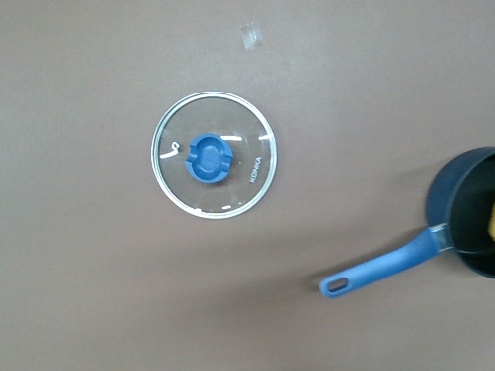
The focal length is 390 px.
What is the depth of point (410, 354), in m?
0.605
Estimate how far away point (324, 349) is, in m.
0.604
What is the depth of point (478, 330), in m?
0.594
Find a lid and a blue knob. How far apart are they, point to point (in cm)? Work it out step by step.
Lid: at (214, 142), depth ≈ 48.0 cm
Blue knob: at (208, 162), depth ≈ 49.0 cm
Offset in the image plane ≈ 2.4 cm
Depth offset = 49.0 − 48.0 = 1.0 cm
Straight-line distance = √(offset in the image plane² + depth offset²) = √(2.4² + 1.0²) = 2.6 cm
